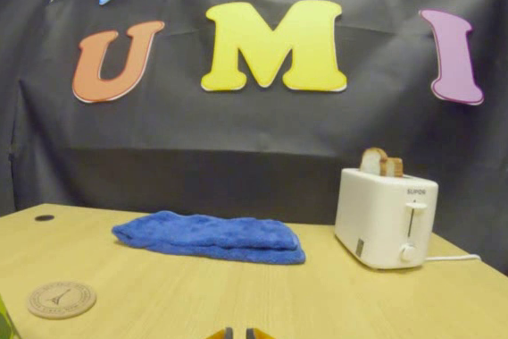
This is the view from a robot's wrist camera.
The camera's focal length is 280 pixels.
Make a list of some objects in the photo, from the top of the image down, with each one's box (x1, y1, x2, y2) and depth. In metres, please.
colorful letter decoration: [202, 0, 346, 91]; 0.549 m
colorful letter decoration: [72, 21, 164, 103]; 0.689 m
white toaster: [335, 168, 438, 269]; 0.402 m
blue towel: [112, 211, 305, 264]; 0.491 m
round wooden coaster: [28, 282, 96, 319]; 0.278 m

